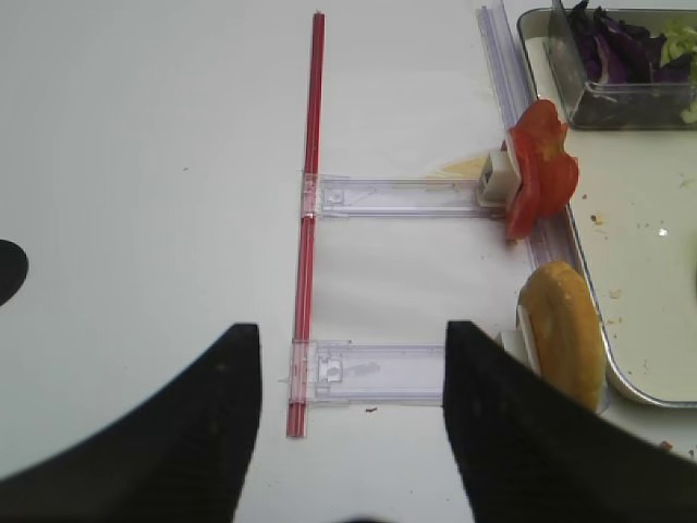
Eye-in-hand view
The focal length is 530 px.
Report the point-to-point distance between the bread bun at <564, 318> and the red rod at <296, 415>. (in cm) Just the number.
16.2
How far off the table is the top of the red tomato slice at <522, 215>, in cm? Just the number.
5.3
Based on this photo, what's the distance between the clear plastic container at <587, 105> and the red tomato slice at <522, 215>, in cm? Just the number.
14.6
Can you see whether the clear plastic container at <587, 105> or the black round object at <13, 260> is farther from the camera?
clear plastic container
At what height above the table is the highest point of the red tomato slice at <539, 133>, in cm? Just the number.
5.6
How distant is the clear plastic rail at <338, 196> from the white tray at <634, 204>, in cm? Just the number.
22.2
